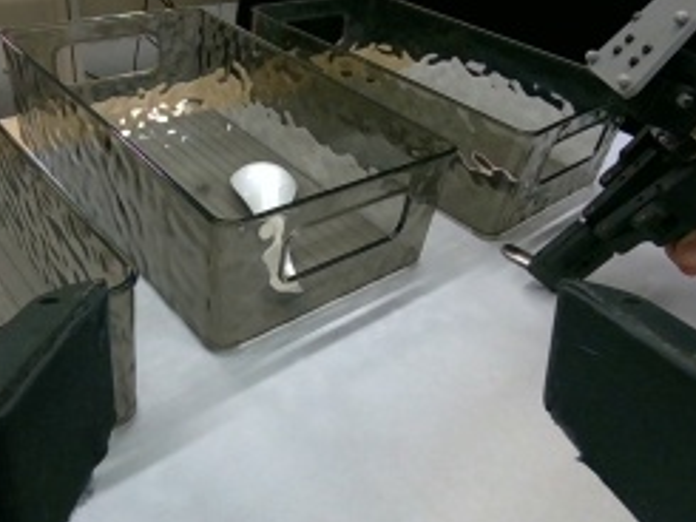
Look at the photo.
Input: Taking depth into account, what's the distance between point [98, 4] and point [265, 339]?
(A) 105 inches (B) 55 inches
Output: (B)
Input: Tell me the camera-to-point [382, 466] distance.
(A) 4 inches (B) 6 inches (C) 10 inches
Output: (C)
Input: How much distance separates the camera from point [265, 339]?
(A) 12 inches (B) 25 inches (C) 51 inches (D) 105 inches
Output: (A)
